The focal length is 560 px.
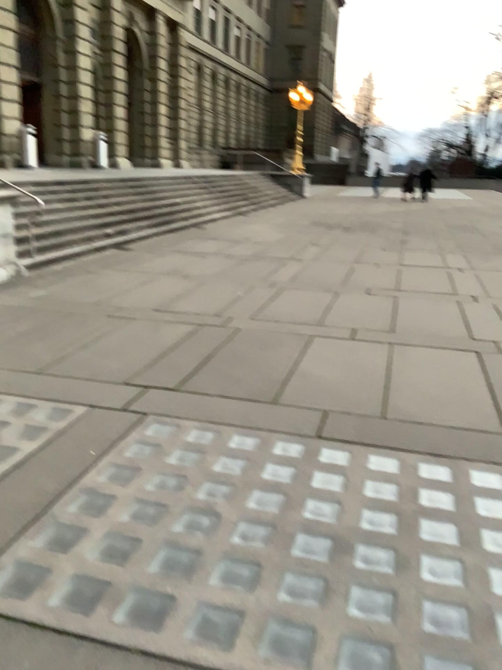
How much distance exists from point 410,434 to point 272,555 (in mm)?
1398

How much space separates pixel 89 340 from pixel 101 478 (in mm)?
2296

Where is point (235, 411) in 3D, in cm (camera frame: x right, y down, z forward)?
(-10, 55, 371)

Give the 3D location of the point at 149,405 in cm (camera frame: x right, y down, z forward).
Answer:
(-68, 52, 375)

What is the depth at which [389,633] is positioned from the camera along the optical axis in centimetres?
197

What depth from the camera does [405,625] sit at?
2.01 meters

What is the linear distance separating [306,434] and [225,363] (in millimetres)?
1335

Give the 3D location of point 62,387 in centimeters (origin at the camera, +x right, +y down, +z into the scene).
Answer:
(-134, 43, 400)

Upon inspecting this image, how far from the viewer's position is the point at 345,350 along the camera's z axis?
486cm

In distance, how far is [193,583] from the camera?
218cm

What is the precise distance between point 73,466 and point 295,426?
1.33m

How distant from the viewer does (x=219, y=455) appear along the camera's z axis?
3.13 metres

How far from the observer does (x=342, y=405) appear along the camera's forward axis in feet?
12.5

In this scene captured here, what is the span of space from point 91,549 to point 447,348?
3593mm

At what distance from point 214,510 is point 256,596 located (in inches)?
22.7

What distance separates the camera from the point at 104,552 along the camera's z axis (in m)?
2.34

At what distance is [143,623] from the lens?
1985 millimetres

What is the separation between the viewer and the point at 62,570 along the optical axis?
2223 millimetres
